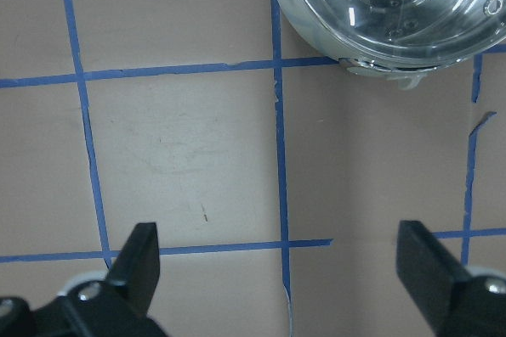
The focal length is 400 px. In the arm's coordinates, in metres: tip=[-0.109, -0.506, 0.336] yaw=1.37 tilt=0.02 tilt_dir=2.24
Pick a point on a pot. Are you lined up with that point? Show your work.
Pot: pixel (400, 7)
Spot straight below the gripper: (260, 115)
Gap right in the picture ~ 0.147 m
Gap up in the picture ~ 0.119 m
Picture right, in the arm's axes = (cos(yaw), sin(yaw)) = (cos(1.37), sin(1.37)) = (0.199, 0.980)
Picture up, in the arm's axes = (-sin(yaw), cos(yaw)) = (-0.980, 0.199)
Move = gap right * picture right + gap up * picture up = 0.147 * (0.199, 0.980) + 0.119 * (-0.980, 0.199) = (-0.087, 0.168) m
New position = tip + move = (-0.109, -0.506) + (-0.087, 0.168) = (-0.196, -0.338) m
Length of the move = sqrt((-0.087)**2 + 0.168**2) = 0.189 m
Lined up (within 0.02 m)? 0.189 >= 0.02, so no
